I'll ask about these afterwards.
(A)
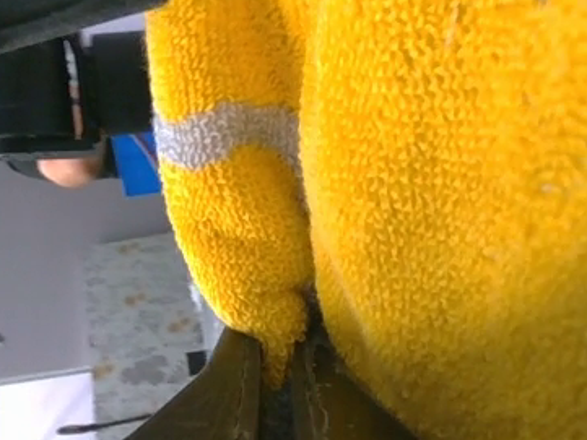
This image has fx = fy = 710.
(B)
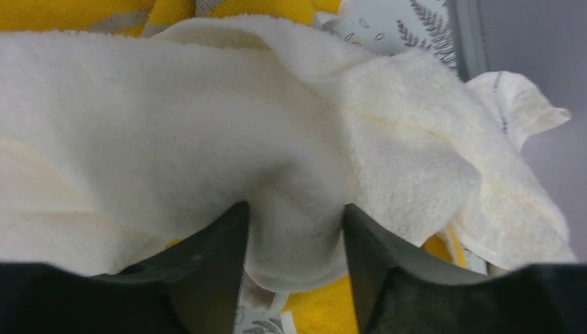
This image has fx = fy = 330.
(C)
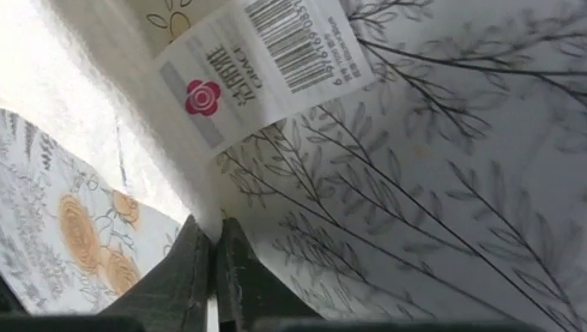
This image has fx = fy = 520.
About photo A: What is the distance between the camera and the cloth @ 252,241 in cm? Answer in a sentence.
The cloth @ 252,241 sits about 12.3 centimeters away.
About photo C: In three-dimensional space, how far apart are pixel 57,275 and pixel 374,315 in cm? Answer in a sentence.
That's roughly 20.6 centimeters.
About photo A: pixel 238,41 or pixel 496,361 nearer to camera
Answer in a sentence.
Pixel 496,361 is closer to the camera.
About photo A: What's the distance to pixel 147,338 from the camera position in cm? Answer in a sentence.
It's roughly 232.1 centimeters from the lens.
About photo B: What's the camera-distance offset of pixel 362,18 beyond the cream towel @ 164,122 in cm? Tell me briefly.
About 7.3 centimeters.
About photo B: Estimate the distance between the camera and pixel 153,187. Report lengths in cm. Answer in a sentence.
I'd say 11.9 centimeters.
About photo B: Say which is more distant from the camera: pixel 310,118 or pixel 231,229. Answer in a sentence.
Pixel 310,118 is deeper.
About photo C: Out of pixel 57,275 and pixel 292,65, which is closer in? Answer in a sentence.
Pixel 292,65 is the nearer one.
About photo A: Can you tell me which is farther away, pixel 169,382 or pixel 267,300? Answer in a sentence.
I'd go with pixel 169,382.
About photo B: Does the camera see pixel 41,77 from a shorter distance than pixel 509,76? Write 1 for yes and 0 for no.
1
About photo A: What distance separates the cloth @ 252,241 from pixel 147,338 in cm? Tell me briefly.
228.3 centimeters or so.
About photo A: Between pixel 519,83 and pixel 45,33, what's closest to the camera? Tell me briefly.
Looks like pixel 519,83.
